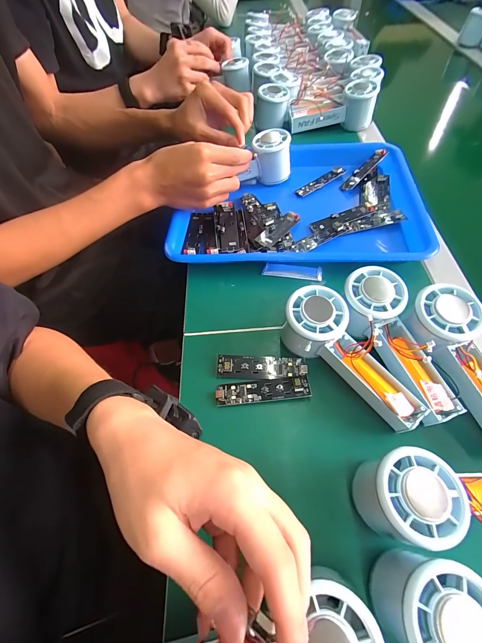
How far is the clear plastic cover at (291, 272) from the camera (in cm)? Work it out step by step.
Opposite edges: (262, 269), (322, 274)
Actual size ≈ 7.6 cm
Size in pixels = √((322 − 262)² + (274 − 269)²) = 60 px
Focal length ≈ 290 px
Depth = focal length × actual size ÷ size in pixels = 290 × 7.6 ÷ 60 = 36.7 cm
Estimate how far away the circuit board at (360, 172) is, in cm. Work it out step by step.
Opposite edges: (384, 148), (343, 191)
Actual size ≈ 9.2 cm
Size in pixels = √((384 − 343)² + (191 − 148)²) = 59 px
Depth = focal length × actual size ÷ size in pixels = 290 × 9.2 ÷ 59 = 45.2 cm
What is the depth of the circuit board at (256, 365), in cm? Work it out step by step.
Opposite edges: (216, 367), (308, 370)
Actual size ≈ 9.4 cm
Size in pixels = √((308 − 216)² + (370 − 367)²) = 92 px
Depth = focal length × actual size ÷ size in pixels = 290 × 9.4 ÷ 92 = 29.6 cm
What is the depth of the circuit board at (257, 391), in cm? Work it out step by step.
Opposite edges: (214, 396), (309, 386)
Actual size ≈ 9.5 cm
Size in pixels = √((309 − 214)² + (396 − 386)²) = 96 px
Depth = focal length × actual size ÷ size in pixels = 290 × 9.5 ÷ 96 = 28.7 cm
